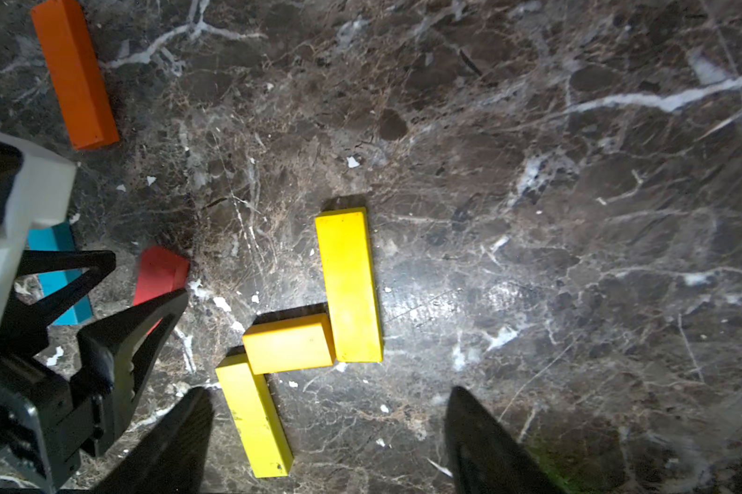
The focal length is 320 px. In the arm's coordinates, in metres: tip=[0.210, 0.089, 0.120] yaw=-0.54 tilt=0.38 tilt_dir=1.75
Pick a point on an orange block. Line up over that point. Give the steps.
Orange block: pixel (74, 72)
Spot straight below the gripper: (369, 278)
Error right in the image ≈ -0.203 m
Error up in the image ≈ 0.119 m
Image right, in the arm's axes = (cos(yaw), sin(yaw)) = (cos(-0.54), sin(-0.54)) = (0.858, -0.514)
Image up, in the arm's axes = (-sin(yaw), cos(yaw)) = (0.514, 0.858)
Move = error right × image right + error up × image up = -0.203 × (0.858, -0.514) + 0.119 × (0.514, 0.858) = (-0.113, 0.206) m
Goal = tip + move = (0.210, 0.089) + (-0.113, 0.206) = (0.097, 0.295) m
Length of the move = √((-0.113)² + 0.206²) = 0.235 m
Already lined up (within 0.02 m)? 0.235 ≥ 0.02, so no
